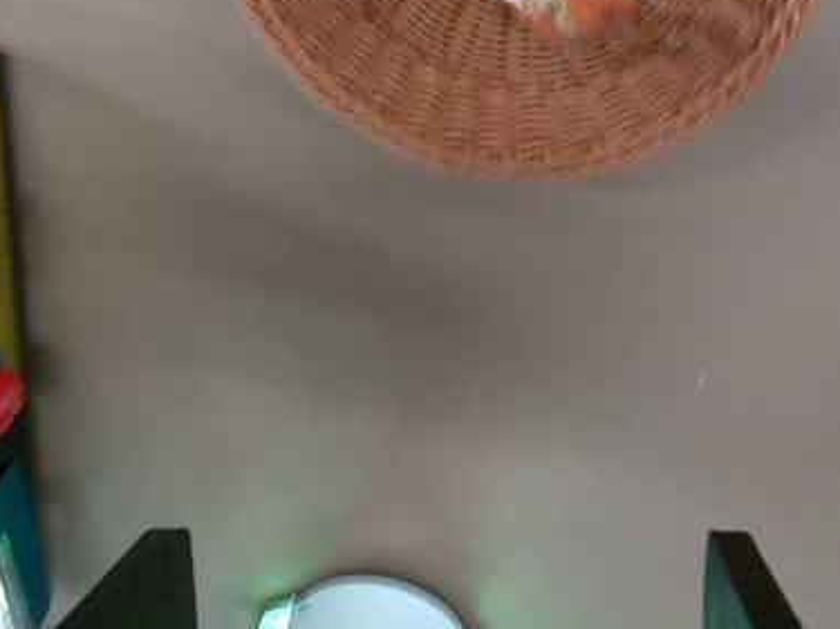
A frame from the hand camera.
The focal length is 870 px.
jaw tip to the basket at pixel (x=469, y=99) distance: 32.9 centimeters.
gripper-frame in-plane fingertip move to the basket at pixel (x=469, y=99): 1.4 centimeters left, then 8.9 centimeters up.
